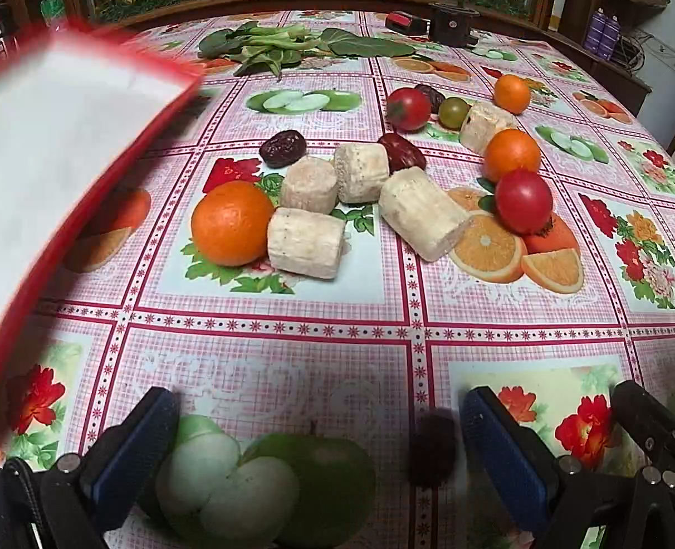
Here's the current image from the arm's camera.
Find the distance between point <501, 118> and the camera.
18.8 cm
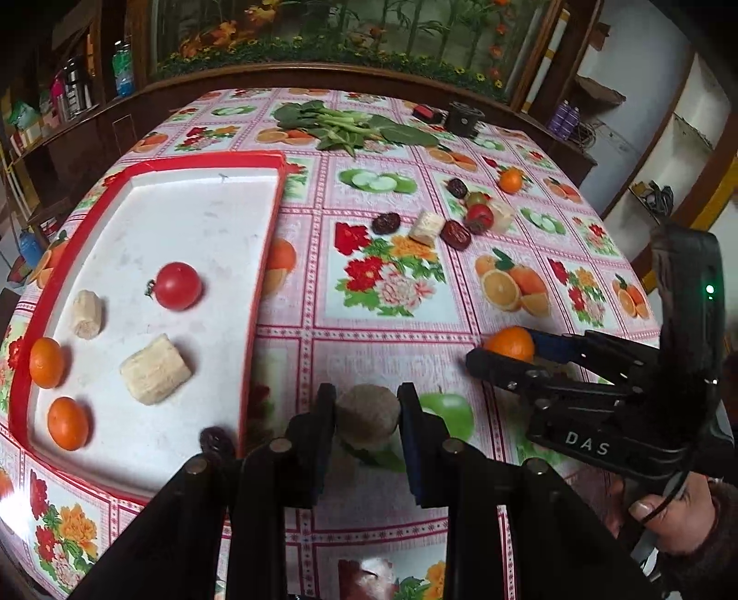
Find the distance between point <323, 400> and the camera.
10.4 cm
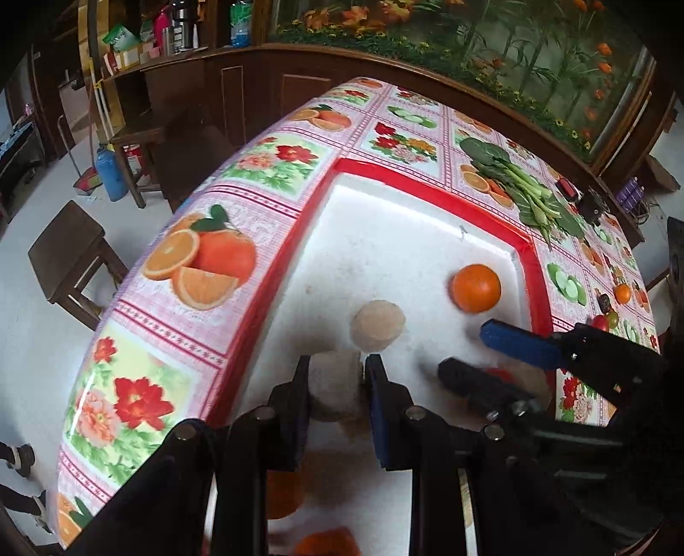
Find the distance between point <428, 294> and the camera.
18.1 cm
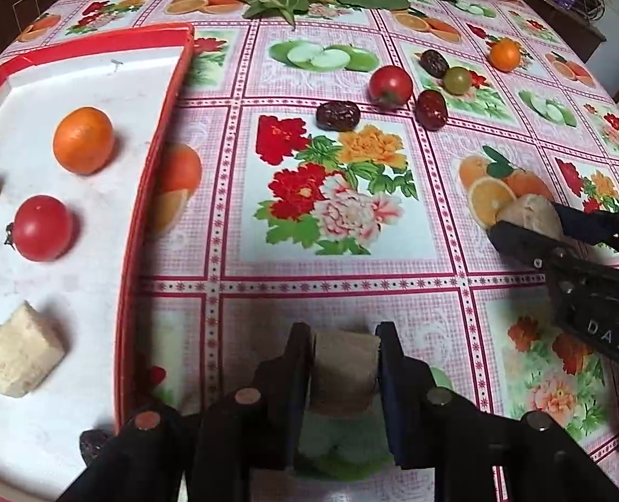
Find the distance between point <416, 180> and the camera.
18.4 cm
